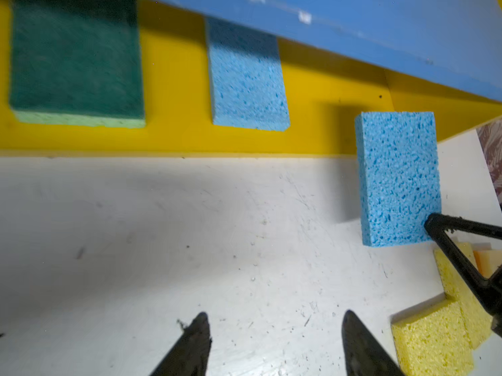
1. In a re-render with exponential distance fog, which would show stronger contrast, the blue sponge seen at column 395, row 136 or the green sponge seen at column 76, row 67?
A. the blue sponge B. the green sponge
B.
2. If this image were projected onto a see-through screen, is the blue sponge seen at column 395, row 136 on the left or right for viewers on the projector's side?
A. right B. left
A.
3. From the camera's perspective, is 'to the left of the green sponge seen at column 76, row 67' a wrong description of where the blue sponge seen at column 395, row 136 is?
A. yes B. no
A.
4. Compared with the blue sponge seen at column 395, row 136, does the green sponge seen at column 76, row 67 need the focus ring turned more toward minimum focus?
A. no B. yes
B.
